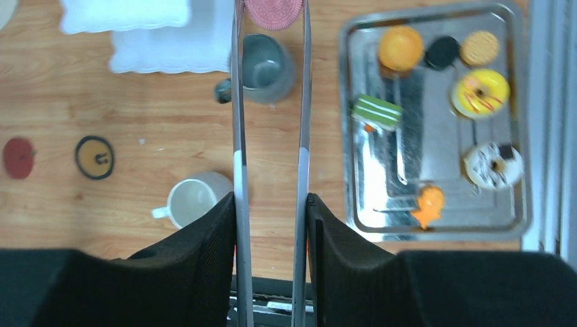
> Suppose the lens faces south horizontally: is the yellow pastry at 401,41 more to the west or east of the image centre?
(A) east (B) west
B
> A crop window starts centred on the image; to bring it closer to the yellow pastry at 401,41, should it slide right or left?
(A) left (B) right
B
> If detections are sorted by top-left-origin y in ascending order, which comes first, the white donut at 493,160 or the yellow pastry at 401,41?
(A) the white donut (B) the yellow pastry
B
